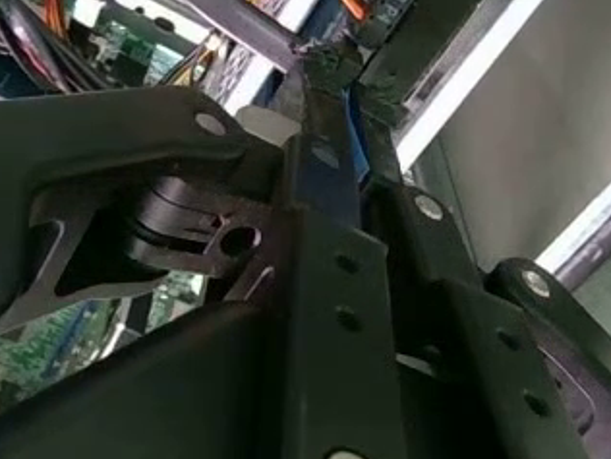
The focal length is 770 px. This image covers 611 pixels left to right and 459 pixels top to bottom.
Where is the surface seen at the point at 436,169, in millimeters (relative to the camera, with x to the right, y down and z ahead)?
(51, -24, 305)

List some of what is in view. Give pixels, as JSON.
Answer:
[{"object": "wire plug", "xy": [385, 4]}]

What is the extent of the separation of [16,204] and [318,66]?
8.4 cm

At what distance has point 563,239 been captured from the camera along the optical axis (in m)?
0.178

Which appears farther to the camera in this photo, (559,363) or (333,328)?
(559,363)

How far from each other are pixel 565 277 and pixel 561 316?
0.070m

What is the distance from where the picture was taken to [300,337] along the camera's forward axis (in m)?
0.079

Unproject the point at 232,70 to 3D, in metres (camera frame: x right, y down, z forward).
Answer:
(-0.020, -0.043, 0.204)

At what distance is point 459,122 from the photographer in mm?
306

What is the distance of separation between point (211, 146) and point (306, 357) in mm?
42

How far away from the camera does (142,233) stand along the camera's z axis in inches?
4.36

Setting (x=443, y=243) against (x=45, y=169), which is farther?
(x=443, y=243)

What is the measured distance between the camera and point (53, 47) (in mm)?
250

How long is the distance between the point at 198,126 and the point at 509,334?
0.165ft

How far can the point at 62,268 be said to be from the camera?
0.343 ft

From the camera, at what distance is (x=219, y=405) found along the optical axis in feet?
0.250

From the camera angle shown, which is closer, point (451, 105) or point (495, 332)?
point (495, 332)

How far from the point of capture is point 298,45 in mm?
159
